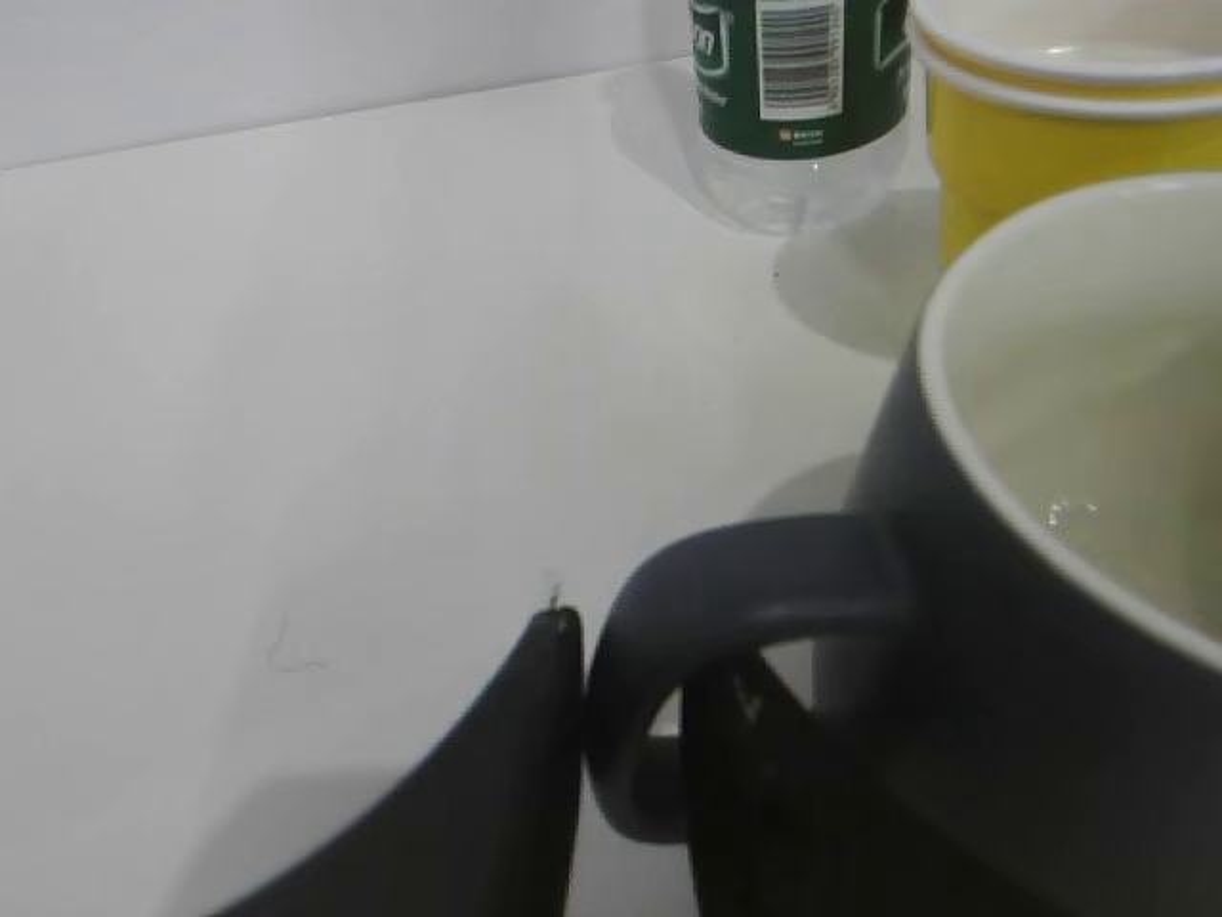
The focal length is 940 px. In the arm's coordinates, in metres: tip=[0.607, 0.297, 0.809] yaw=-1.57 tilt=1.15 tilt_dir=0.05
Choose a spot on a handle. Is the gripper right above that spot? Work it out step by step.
Handle: pixel (745, 606)
Where the gripper would land: (658, 838)
Error right in the picture ≈ 0.014 m
Error up in the picture ≈ -0.010 m, after correcting for the viewing angle (in raw pixels, the point is above the landing spot)
Picture right, in the arm's axes = (cos(yaw), sin(yaw)) = (cos(-1.57), sin(-1.57)) = (0.001, -1.000)
Picture up, in the arm's axes = (-sin(yaw), cos(yaw)) = (1.000, 0.001)
Move = error right × picture right + error up × picture up = 0.014 × (0.001, -1.000) + (-0.010) × (1.000, 0.001) = (-0.010, -0.014) m
Target = tip + move = (0.607, 0.297) + (-0.010, -0.014) = (0.597, 0.283) m
Distance to move = √((-0.010)² + (-0.014)²) = 0.017 m
Lined up (within 0.02 m)? 0.017 < 0.02, so yes
